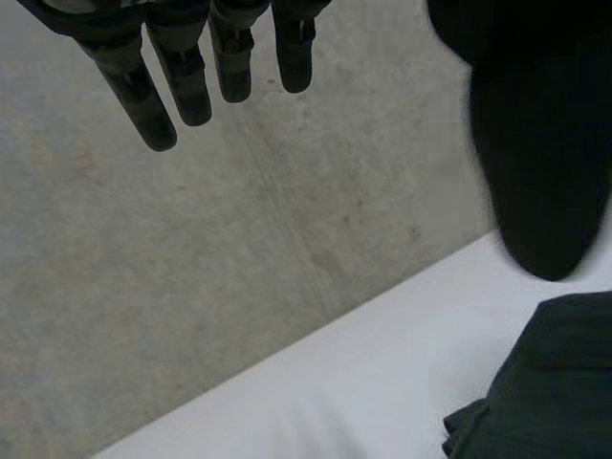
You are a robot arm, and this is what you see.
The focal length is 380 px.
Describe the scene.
Black robot fingers reach in from the top, with a blurry black thumb-like part at the right. Below them is a white surface with a piece of dark green fabric at the lower right corner. A grey, concrete-looking floor fills much of the view.

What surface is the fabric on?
A plain white surface

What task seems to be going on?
Possibly handling dark fabric

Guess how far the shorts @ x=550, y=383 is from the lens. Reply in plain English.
The distance from the camera to the shorts @ x=550, y=383 comes out to 25.3 centimetres.

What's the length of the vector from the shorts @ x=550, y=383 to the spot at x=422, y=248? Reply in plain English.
The actual distance between the shorts @ x=550, y=383 and the spot at x=422, y=248 is close to 46.9 centimetres.

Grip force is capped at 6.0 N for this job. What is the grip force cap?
6.0 N

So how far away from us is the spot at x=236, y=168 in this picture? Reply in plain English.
The image puts the spot at x=236, y=168 at a depth of 62.5 centimetres.

